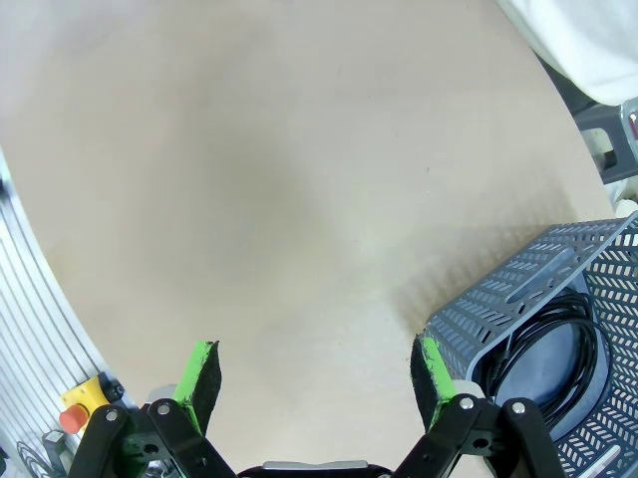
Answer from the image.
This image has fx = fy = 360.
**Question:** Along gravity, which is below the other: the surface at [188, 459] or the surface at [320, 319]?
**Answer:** The surface at [320, 319]

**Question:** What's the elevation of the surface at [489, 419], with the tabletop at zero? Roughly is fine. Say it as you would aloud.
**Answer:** Twenty-five centimetres

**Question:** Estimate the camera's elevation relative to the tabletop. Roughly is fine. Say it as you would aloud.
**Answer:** Thirty-three centimetres

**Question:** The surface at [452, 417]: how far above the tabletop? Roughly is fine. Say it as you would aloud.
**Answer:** Twenty-five centimetres

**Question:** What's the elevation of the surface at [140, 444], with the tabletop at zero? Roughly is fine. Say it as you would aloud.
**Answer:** Twenty-five centimetres

